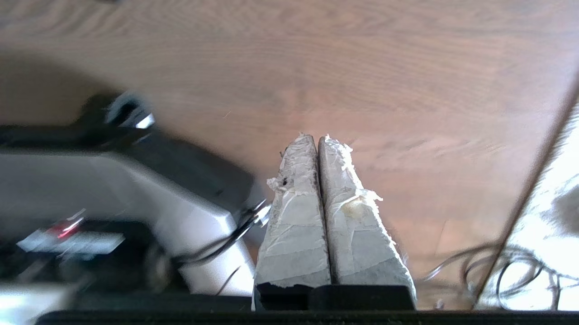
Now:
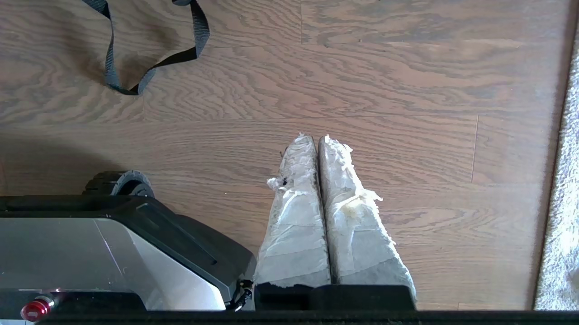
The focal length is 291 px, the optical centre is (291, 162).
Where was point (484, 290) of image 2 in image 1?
[472, 210]
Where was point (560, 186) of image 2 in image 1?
[575, 117]
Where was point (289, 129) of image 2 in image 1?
[293, 49]
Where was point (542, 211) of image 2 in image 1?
[548, 142]
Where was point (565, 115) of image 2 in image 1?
out of view
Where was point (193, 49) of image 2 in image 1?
out of view
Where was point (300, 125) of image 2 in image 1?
[305, 44]
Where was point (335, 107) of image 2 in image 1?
[345, 22]
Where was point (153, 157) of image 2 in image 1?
[144, 77]
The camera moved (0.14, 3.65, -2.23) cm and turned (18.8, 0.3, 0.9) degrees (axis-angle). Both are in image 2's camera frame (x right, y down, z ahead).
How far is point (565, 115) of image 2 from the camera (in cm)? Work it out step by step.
Match in image 1: out of view, so can't triangulate
Depth by eye ~ 52.2 cm
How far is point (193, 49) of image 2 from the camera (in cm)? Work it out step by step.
Match in image 1: out of view, so can't triangulate
Depth by eye ~ 51.5 cm
